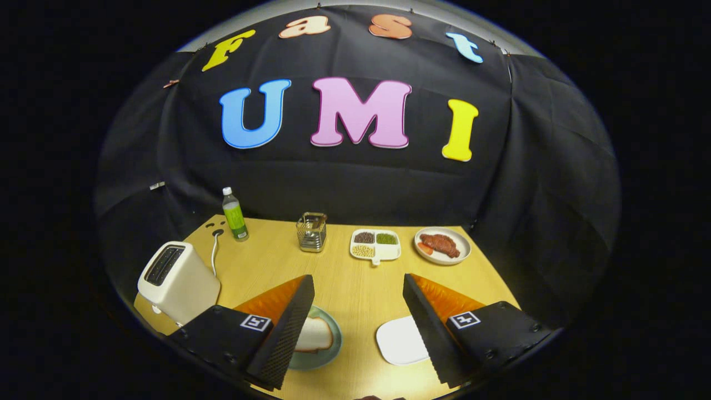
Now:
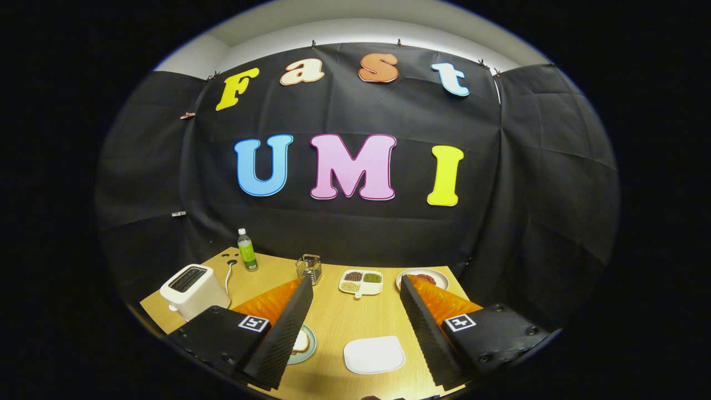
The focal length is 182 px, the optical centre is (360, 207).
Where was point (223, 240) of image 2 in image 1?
[207, 207]
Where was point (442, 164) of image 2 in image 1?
[458, 118]
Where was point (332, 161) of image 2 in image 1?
[338, 105]
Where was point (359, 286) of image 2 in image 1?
[374, 249]
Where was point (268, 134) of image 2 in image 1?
[261, 81]
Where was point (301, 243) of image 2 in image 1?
[299, 201]
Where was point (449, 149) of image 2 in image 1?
[465, 104]
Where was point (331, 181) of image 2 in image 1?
[337, 125]
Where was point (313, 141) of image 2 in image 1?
[316, 84]
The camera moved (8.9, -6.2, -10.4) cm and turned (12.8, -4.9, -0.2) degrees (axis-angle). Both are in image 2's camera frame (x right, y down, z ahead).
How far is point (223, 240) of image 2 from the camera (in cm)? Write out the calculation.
In image 1: (207, 207)
Lens distortion: too large to triangulate
Estimated depth ≈ 84.0 cm
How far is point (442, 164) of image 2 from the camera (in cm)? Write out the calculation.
In image 1: (458, 118)
Lens distortion: too large to triangulate
Estimated depth ≈ 72.8 cm
